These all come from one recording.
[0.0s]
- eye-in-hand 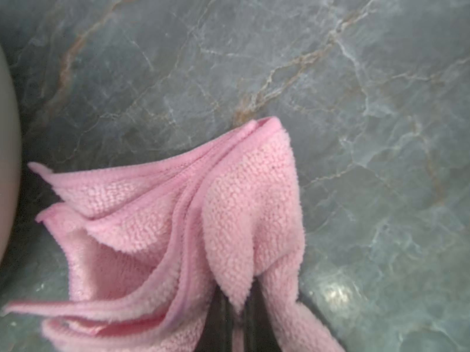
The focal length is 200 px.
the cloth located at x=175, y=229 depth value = 0.094 metres.
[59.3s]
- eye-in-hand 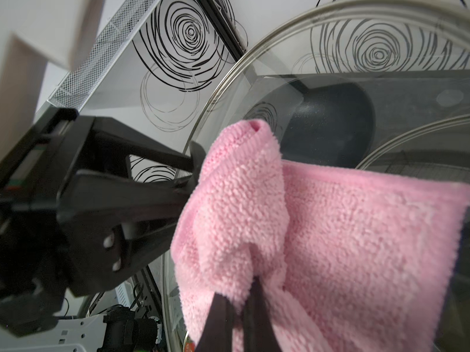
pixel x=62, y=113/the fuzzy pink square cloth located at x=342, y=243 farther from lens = Pixel x=62, y=113.
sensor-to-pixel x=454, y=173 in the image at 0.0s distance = 0.092 metres.
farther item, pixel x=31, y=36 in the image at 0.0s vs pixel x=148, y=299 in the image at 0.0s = Pixel x=31, y=36 in the image at 0.0s.
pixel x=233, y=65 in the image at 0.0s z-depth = 0.108 metres.
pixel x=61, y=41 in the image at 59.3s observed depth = 0.061 metres.
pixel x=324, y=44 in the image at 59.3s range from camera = 0.508 metres.
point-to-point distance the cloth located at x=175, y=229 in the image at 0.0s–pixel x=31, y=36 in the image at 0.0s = 0.150 metres.
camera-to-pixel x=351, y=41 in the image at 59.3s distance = 0.462 metres.
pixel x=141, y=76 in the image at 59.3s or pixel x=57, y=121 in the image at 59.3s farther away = Pixel x=141, y=76 in the image at 59.3s.
